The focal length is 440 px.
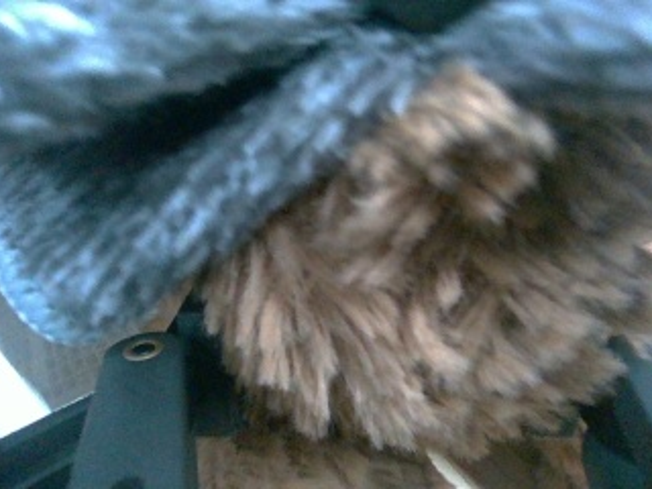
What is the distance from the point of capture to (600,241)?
0.06 m

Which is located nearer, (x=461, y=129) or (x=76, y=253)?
(x=461, y=129)

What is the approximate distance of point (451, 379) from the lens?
0.06 meters

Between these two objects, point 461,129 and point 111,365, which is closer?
point 461,129

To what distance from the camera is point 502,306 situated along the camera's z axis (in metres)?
0.06

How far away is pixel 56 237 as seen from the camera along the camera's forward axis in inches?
2.87

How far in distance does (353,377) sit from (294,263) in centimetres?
1.9

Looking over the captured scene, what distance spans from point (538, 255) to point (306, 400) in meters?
0.04

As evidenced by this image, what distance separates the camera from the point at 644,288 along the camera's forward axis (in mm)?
68

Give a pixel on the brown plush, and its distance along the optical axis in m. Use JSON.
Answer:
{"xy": [428, 296], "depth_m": 0.064}

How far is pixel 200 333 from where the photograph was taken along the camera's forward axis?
76 millimetres

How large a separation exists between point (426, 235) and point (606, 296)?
0.097 ft

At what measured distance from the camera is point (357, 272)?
62mm

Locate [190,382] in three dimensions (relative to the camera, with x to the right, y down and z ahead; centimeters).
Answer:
(-2.1, 2.2, 6.9)

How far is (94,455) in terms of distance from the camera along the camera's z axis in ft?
0.17

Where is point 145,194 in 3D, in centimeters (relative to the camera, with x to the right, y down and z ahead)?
(-2.7, -0.8, 6.7)
